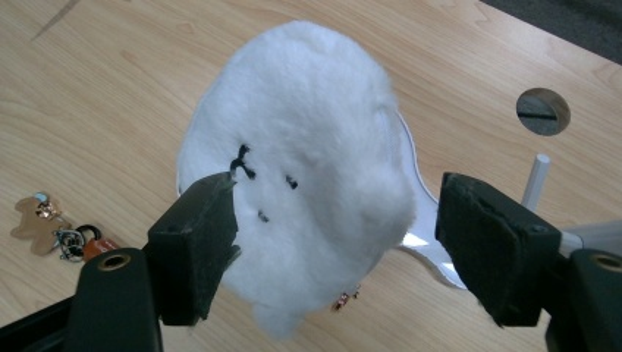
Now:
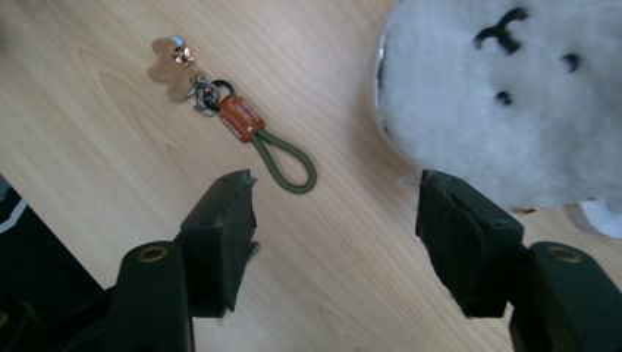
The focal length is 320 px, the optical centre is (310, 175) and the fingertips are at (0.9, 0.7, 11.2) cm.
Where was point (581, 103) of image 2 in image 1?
[305, 214]
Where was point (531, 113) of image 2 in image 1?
[281, 226]
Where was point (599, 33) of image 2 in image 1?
[289, 158]
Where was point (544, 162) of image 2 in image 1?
[301, 267]
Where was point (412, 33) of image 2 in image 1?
[189, 171]
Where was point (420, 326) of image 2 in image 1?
out of view
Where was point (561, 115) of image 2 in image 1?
[298, 225]
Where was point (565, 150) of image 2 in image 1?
[306, 255]
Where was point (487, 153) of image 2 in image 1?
[265, 265]
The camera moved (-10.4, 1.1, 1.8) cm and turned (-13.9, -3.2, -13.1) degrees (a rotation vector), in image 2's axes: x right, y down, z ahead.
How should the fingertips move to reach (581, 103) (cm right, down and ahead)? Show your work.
Match in image 1: (305, 214)
Lens distortion: small
Without the rotation = (305, 214) rotated by (13.9, 3.2, 13.1) degrees = (323, 137)
Shift in x = 323 - 581 = -258 px
Pixels from centre = 323 - 310 = 13 px
Depth = (focal length * move right - pixels from centre * move ahead) / shift = (320 * (-10.4) - 13 * 1.8) / (-258) = (-3328 - 23.4) / (-258) = -3351.4 / (-258) = 13.0 cm
Right of the camera = (x - centre x) * depth / focal length = (581 - 310) * 13.0 / 320 = 11.0 cm
Down from the camera = (y - centre y) * depth / focal length = (103 - 175) * 13.0 / 320 = -2.9 cm
From the fingertips = (right, down, depth) - fingertips = (11.0, -2.9, 13.0) - (0.9, 0.7, 11.2) = (10.1, -3.6, 1.8) cm
If I closed now, would that point be between the fingertips? no
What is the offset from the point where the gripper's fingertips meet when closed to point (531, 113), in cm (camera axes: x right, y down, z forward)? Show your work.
Match in image 1: (281, 226)
Lens distortion: small
Without the rotation = (281, 226) rotated by (13.9, 3.2, 13.1) degrees = (297, 143)
Shift in x = 297 - 531 = -234 px
Pixels from centre = 297 - 310 = -13 px
Depth = (focal length * move right - pixels from centre * move ahead) / shift = (320 * (-10.4) - (-13) * 1.8) / (-234) = (-3328 - (-23.4)) / (-234) = -3304.6 / (-234) = 14.1 cm
Right of the camera ~ 9.9 cm
Down from the camera ~ -2.8 cm
From the fingertips = (right, down, depth) - fingertips = (9.9, -2.8, 14.1) - (0.9, 0.7, 11.2) = (9.0, -3.5, 2.9) cm
If I closed now, would that point be between the fingertips? no
